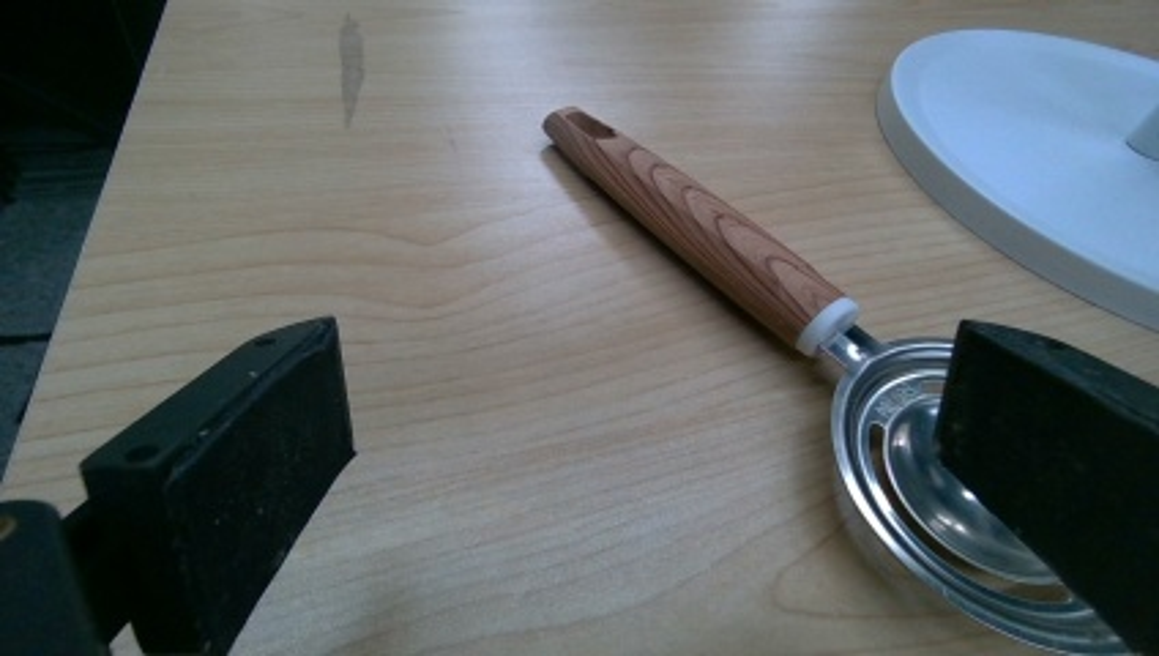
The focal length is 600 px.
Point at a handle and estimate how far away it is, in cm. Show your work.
Position in the image: (747, 263)
Endpoints: (675, 250), (718, 197)
Span in the image = sqrt((718 - 675)**2 + (250 - 197)**2) = 68 px
Physical span ~ 1.9 cm
Distance = focal length * physical span / span in the image = 600 * 1.9 / 68 = 16.8 cm
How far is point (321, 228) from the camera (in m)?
0.174
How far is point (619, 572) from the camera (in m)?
0.119
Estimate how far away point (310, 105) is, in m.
0.215
